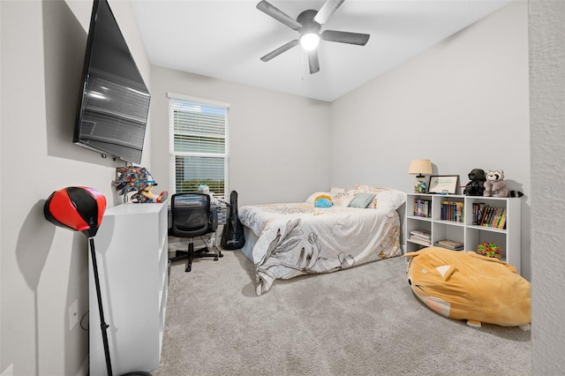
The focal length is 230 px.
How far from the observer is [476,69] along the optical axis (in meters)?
2.52

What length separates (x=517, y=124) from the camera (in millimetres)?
2215

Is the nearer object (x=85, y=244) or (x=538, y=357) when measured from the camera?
(x=538, y=357)

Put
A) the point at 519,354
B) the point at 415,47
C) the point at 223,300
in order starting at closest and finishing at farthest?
the point at 519,354, the point at 223,300, the point at 415,47

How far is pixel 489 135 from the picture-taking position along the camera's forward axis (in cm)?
243

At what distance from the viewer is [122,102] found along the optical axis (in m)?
1.48

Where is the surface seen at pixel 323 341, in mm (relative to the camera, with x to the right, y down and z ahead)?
(276, 1029, 1517)

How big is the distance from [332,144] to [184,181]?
118 inches

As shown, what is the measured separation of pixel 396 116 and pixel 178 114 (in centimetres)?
341

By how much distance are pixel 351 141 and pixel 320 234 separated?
7.95ft

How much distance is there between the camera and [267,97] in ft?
13.8

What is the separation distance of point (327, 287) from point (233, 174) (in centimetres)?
246

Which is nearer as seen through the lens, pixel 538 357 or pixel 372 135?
pixel 538 357

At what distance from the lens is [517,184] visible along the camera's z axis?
2.21 m

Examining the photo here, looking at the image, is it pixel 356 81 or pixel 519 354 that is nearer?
pixel 519 354

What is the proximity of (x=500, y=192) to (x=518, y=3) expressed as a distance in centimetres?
184

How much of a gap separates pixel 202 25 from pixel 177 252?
2.87 m

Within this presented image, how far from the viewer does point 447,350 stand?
1.42 m

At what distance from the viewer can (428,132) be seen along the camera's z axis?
119 inches

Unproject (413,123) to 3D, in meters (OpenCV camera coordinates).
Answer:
(1.87, -0.92, 3.21)

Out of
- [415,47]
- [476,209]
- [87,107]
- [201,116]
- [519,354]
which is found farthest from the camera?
[201,116]

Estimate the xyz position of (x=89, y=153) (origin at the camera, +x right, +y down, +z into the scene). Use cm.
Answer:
(-116, -21, 135)

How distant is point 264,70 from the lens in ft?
11.6
